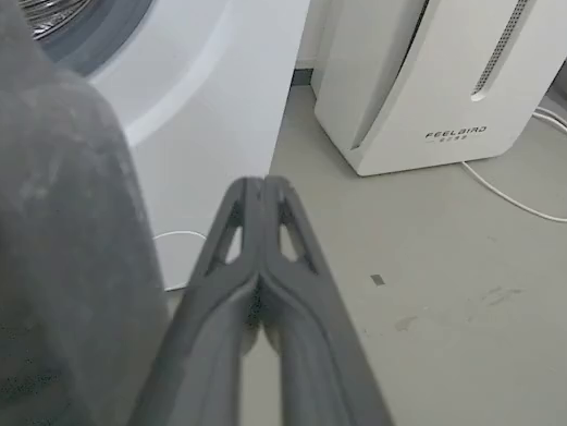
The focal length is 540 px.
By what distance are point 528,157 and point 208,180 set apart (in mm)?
836

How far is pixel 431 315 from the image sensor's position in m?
0.799

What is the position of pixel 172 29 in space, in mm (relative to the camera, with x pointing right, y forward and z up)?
(-100, 457, 162)

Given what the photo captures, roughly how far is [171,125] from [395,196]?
564 millimetres

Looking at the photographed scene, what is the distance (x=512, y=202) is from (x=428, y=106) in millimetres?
291

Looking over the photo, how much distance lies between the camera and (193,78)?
491 millimetres

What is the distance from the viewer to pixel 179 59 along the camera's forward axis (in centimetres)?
48.0

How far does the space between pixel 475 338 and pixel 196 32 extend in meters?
0.586

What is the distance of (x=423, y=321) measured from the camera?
2.583 ft

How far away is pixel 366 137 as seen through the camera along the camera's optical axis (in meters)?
0.934

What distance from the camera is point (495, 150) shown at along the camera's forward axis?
3.413 feet

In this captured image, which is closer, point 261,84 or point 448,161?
point 261,84

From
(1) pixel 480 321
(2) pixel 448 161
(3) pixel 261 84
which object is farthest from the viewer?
(2) pixel 448 161

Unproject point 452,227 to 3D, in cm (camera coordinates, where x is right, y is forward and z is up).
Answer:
(29.3, 94.6, -2.4)

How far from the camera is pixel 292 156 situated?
99.7 centimetres

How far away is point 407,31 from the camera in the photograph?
0.827 m

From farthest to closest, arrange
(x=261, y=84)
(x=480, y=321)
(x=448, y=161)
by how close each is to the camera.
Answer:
(x=448, y=161) → (x=480, y=321) → (x=261, y=84)

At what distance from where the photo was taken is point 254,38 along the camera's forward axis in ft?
1.548

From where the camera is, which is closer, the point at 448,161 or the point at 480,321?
the point at 480,321

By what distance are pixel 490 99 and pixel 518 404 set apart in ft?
1.610

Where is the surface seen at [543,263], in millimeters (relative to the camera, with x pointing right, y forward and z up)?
(442, 924, -85)

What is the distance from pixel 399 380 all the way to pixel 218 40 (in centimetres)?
48.8
